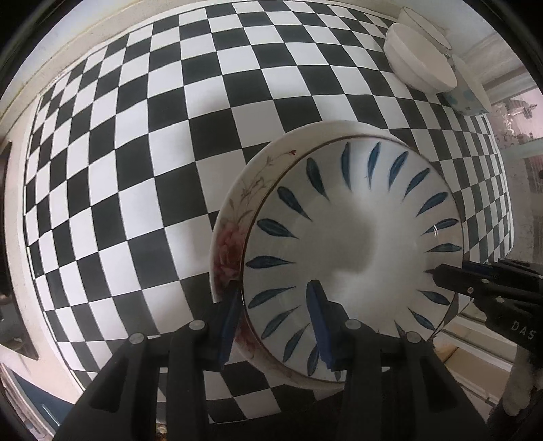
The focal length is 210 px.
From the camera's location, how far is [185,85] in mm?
169

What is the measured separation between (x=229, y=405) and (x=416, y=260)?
249mm

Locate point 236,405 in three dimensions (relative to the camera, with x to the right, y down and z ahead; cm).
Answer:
(-4.2, 20.5, 17.7)

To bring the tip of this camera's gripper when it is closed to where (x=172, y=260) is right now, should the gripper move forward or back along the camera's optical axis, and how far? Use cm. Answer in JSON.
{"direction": "forward", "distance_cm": 4.0}

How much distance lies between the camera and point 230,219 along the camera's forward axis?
11.9cm

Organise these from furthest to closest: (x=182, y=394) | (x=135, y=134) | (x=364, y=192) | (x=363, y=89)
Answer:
(x=363, y=89) > (x=135, y=134) > (x=364, y=192) > (x=182, y=394)

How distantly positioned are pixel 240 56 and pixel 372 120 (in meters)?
0.17

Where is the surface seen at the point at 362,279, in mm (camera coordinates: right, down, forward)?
(67, 36, 141)

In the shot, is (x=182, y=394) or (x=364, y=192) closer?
(x=182, y=394)

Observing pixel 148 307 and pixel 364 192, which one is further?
pixel 148 307

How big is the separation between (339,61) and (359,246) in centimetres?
23.3

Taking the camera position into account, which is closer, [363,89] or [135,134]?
[135,134]

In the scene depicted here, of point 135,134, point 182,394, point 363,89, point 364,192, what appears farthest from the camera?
point 363,89

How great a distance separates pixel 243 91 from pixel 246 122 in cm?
4.0

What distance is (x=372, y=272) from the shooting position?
142 mm

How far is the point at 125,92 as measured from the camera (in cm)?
15.8

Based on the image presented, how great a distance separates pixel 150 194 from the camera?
6.62 inches

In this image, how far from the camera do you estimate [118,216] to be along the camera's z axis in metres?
0.16

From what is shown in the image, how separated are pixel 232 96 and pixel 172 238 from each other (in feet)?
0.49

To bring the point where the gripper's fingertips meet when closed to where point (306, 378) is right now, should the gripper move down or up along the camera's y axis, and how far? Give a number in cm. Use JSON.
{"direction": "down", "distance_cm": 6.2}

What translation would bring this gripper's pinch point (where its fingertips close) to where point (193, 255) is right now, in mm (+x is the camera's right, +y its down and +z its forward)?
(-68, -12, 43)

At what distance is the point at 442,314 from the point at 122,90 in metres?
0.40

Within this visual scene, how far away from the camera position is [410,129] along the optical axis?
20.5 cm

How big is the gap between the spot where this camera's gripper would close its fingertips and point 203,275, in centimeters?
7.4

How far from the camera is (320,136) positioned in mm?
127

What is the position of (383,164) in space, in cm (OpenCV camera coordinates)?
(7.9, -4.6, 12.8)

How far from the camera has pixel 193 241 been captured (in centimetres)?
17.3
